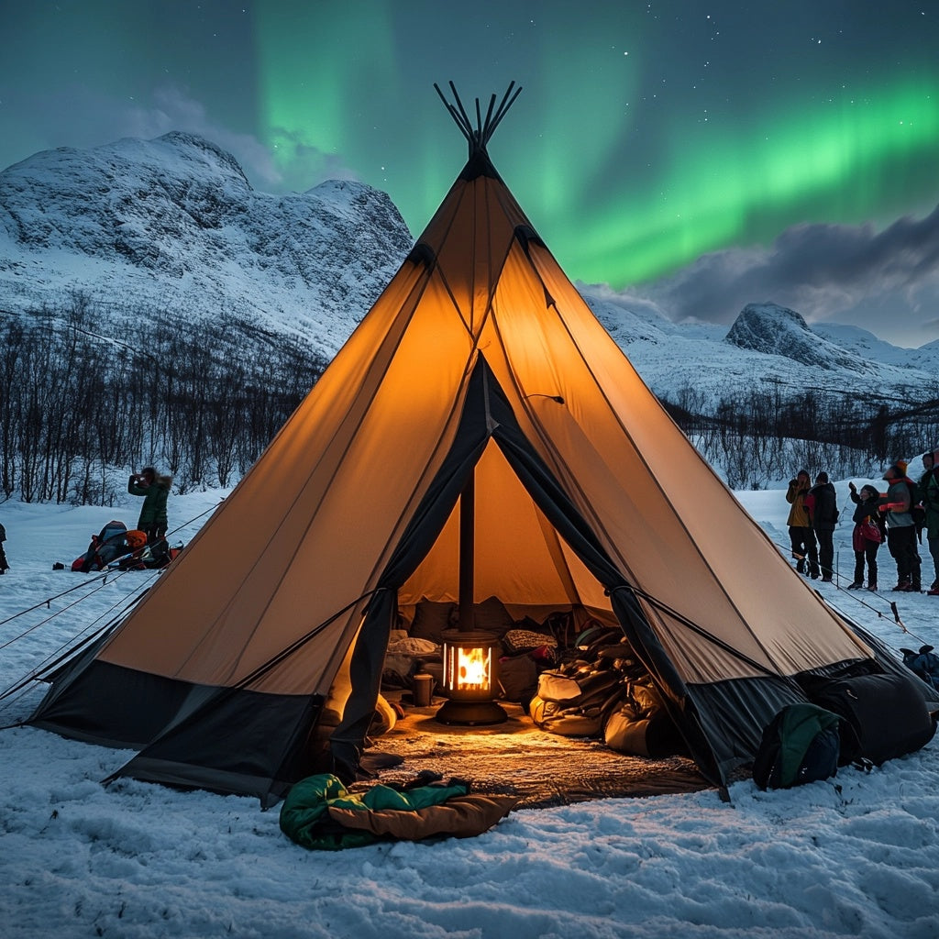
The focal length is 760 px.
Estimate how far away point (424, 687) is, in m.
5.84
